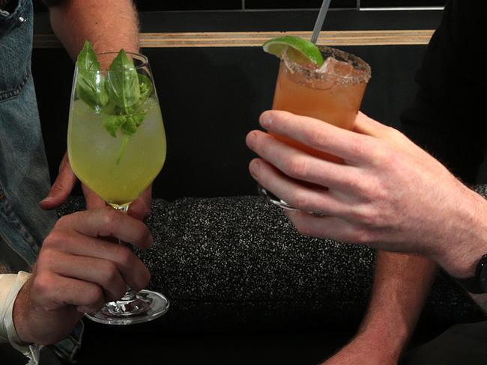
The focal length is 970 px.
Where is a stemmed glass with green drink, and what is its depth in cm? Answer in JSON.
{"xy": [117, 149], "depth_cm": 80.9}
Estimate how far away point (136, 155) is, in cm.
81.7
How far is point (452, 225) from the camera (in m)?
0.805
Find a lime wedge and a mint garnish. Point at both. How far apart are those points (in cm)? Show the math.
Lime wedge: pixel (297, 48), depth ~ 75.2 cm
Mint garnish: pixel (114, 93), depth ~ 77.8 cm
Offset in the image plane ~ 15.0 cm
Depth offset = 77.8 - 75.2 = 2.6 cm
Straight-line distance = sqrt(offset in the image plane**2 + depth offset**2) = sqrt(15.0**2 + 2.6**2) = 15.2 cm
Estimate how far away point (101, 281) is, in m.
0.832
